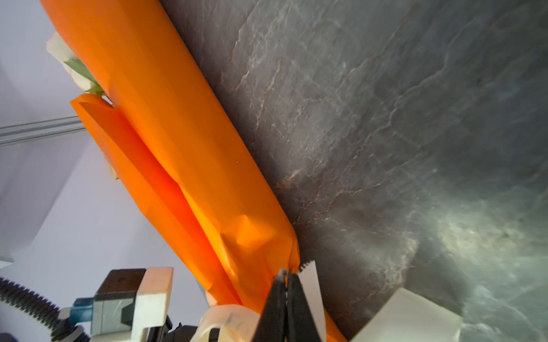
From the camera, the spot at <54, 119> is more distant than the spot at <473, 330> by 49.3 cm.
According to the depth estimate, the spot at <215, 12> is 16.2 cm from the camera.
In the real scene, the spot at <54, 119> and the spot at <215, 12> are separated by 69.3 cm, point to point.
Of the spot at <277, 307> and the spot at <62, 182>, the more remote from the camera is the spot at <62, 182>.
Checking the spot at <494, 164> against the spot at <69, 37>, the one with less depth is the spot at <494, 164>.
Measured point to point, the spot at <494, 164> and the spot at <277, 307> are 9.3 cm apart.
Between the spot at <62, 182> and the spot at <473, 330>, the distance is 81.4 cm.
